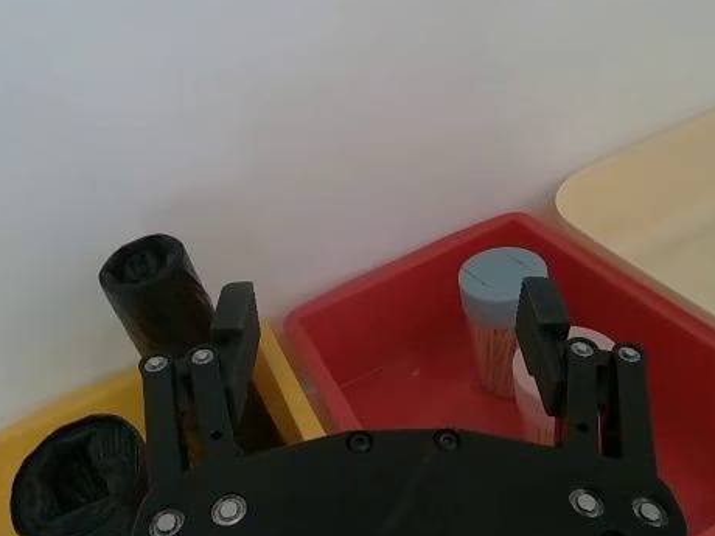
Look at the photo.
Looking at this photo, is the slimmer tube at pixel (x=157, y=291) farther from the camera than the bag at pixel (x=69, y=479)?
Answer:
Yes.
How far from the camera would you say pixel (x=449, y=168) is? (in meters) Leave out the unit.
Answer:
0.398
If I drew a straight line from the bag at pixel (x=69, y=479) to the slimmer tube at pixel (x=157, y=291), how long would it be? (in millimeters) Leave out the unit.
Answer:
102
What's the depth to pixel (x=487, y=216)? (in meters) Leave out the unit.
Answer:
0.428
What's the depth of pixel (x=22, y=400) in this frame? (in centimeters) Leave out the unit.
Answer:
38.6
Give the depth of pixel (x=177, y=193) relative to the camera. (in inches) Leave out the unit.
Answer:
13.8
